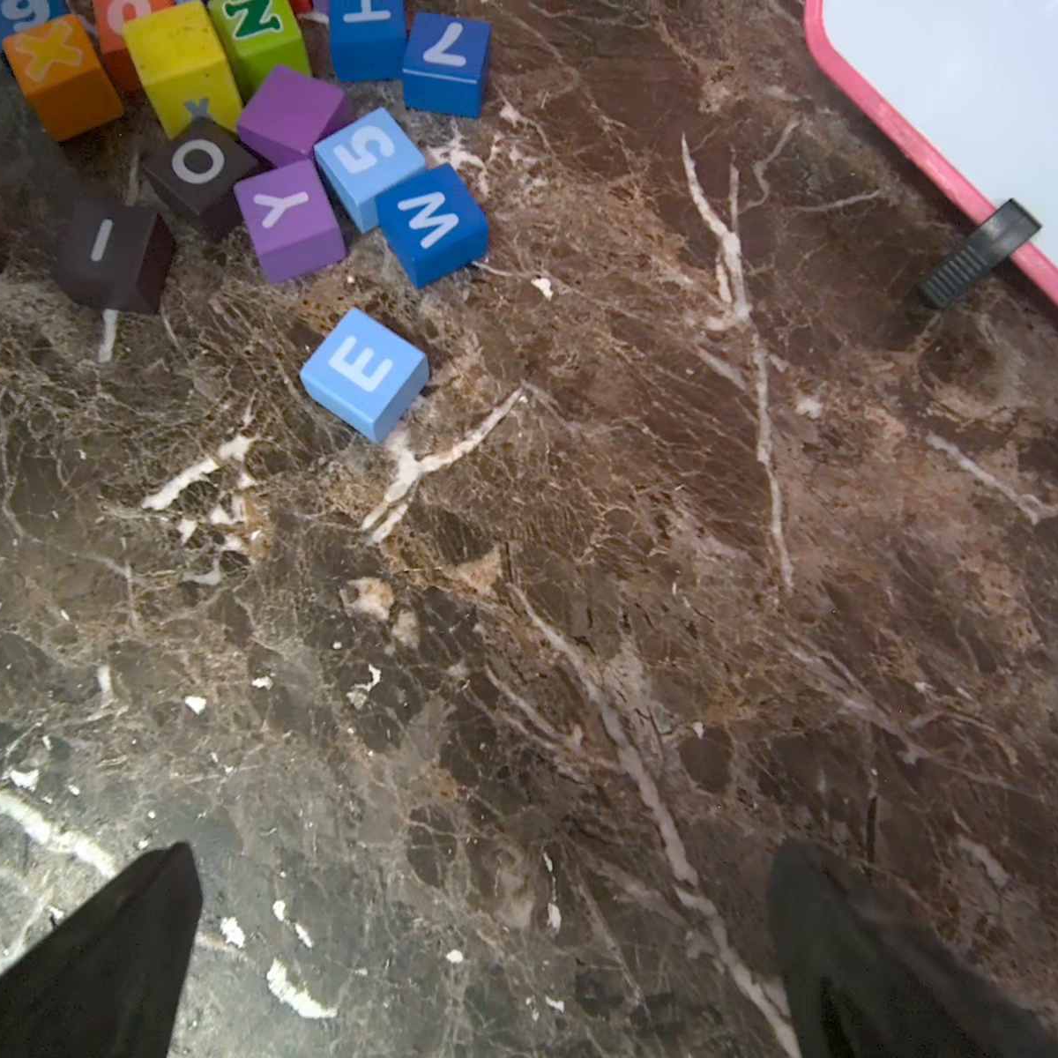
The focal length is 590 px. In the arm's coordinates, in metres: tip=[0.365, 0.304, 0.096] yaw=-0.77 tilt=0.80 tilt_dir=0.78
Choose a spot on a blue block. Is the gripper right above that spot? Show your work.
Blue block: at (367, 368)
Going straight down, the gripper lands at: (467, 830)
Gap right in the image ≈ -0.035 m
Gap up in the image ≈ 0.128 m
Image right, in the arm's axes = (cos(yaw), sin(yaw)) = (cos(-0.77), sin(-0.77)) = (0.718, -0.696)
Image up, in the arm's axes = (-sin(yaw), cos(yaw)) = (0.696, 0.718)
Move = gap right × image right + gap up × image up = -0.035 × (0.718, -0.696) + 0.128 × (0.696, 0.718) = (0.064, 0.116) m
Target = tip + move = (0.365, 0.304) + (0.064, 0.116) = (0.429, 0.420) m
Length of the move = √(0.064² + 0.116²) = 0.132 m
Lined up (within 0.02 m)? 0.132 ≥ 0.02, so no
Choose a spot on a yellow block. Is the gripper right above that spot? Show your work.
Yellow block: at (173, 41)
Going straight down, the gripper lands at: (467, 830)
Gap right in the image ≈ -0.107 m
Gap up in the image ≈ 0.235 m
Image right, in the arm's axes = (cos(yaw), sin(yaw)) = (cos(-0.77), sin(-0.77)) = (0.718, -0.696)
Image up, in the arm's axes = (-sin(yaw), cos(yaw)) = (0.696, 0.718)
Move = gap right × image right + gap up × image up = -0.107 × (0.718, -0.696) + 0.235 × (0.696, 0.718) = (0.087, 0.243) m
Target = tip + move = (0.365, 0.304) + (0.087, 0.243) = (0.452, 0.547) m
Length of the move = √(0.087² + 0.243²) = 0.258 m
Lined up (within 0.02 m)? 0.258 ≥ 0.02, so no
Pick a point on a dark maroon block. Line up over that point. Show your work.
Dark maroon block: at (120, 244)
Going straight down, the gripper lands at: (467, 830)
Gap right in the image ≈ -0.121 m
Gap up in the image ≈ 0.169 m
Image right, in the arm's axes = (cos(yaw), sin(yaw)) = (cos(-0.77), sin(-0.77)) = (0.718, -0.696)
Image up, in the arm's axes = (-sin(yaw), cos(yaw)) = (0.696, 0.718)
Move = gap right × image right + gap up × image up = -0.121 × (0.718, -0.696) + 0.169 × (0.696, 0.718) = (0.031, 0.206) m
Target = tip + move = (0.365, 0.304) + (0.031, 0.206) = (0.396, 0.510) m
Length of the move = √(0.031² + 0.206²) = 0.208 m
Lined up before moving (within 0.02 m)? 0.208 ≥ 0.02, so no
